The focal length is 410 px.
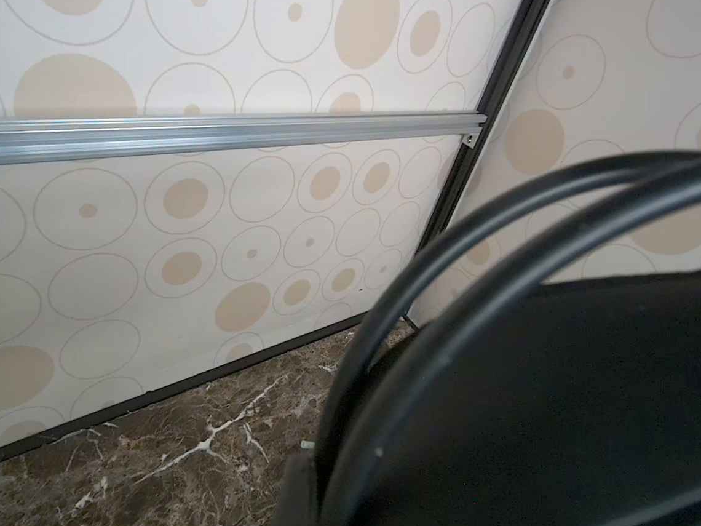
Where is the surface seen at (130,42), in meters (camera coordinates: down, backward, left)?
(-0.198, -0.374, 0.212)

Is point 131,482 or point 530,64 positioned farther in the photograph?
point 530,64

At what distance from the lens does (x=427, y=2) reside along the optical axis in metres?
0.560

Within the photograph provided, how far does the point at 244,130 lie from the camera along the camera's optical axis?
0.467 m

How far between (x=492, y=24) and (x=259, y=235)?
0.492m

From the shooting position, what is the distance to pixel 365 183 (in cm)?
71.2

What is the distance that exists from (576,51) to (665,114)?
0.515ft

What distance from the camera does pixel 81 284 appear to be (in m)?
0.499

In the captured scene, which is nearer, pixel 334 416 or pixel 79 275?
pixel 334 416

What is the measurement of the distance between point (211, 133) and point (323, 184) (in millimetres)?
236

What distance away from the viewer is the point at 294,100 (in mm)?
525

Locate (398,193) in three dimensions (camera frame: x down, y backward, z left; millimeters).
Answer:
(-124, -786, -88)

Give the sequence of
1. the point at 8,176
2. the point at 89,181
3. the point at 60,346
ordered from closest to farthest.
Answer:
the point at 8,176
the point at 89,181
the point at 60,346

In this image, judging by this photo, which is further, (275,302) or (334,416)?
(275,302)

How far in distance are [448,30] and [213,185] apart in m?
0.409

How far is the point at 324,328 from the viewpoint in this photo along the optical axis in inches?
34.63

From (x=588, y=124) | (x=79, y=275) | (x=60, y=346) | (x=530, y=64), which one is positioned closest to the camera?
(x=79, y=275)

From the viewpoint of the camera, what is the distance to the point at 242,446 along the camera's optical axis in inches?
25.01

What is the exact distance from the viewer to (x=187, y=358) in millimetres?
703

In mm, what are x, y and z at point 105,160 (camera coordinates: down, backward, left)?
(-104, -427, 267)

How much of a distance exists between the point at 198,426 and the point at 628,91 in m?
0.795

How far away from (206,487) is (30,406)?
0.267 metres

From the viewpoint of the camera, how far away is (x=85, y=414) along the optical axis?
614 mm
